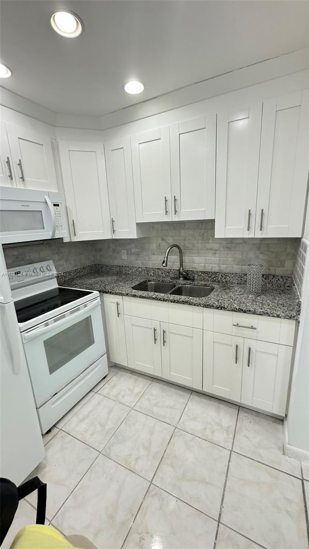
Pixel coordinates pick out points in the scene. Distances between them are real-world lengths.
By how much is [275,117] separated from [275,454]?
7.29 ft

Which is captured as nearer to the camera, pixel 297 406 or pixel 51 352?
pixel 297 406

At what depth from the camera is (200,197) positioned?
177 centimetres

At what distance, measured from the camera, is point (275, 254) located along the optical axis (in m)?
1.88

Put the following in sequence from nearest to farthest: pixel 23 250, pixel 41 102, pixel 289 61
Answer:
pixel 289 61 → pixel 41 102 → pixel 23 250

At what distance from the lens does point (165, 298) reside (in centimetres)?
180

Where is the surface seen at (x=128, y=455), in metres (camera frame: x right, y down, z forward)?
(-0.18, 1.22, 1.46)

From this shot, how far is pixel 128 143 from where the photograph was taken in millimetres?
1961

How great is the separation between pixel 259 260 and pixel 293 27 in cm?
143

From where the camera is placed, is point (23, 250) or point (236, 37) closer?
point (236, 37)

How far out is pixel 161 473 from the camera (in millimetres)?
1354

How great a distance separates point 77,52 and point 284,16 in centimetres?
109

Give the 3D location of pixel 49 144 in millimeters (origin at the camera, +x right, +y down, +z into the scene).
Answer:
(-922, -1143, 1916)

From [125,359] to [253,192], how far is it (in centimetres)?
188

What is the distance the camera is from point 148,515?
116cm

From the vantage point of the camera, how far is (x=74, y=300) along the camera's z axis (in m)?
1.81

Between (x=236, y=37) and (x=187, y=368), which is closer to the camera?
(x=236, y=37)

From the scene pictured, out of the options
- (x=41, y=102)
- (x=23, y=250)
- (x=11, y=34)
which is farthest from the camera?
(x=23, y=250)

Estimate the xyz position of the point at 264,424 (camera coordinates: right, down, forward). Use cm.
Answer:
(83, 113, 163)

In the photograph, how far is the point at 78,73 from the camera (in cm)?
141

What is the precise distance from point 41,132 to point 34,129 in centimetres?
7

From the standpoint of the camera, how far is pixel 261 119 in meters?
1.47

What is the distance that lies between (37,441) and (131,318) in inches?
41.6
